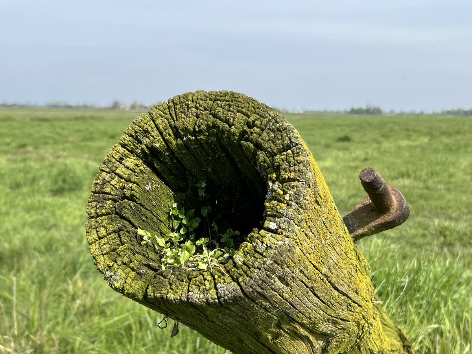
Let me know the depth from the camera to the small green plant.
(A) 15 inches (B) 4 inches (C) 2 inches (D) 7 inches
A

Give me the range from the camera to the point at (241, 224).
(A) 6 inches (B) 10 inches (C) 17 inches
C

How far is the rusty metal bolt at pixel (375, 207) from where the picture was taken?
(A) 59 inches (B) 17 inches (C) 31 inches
B

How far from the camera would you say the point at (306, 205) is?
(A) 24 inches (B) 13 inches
B

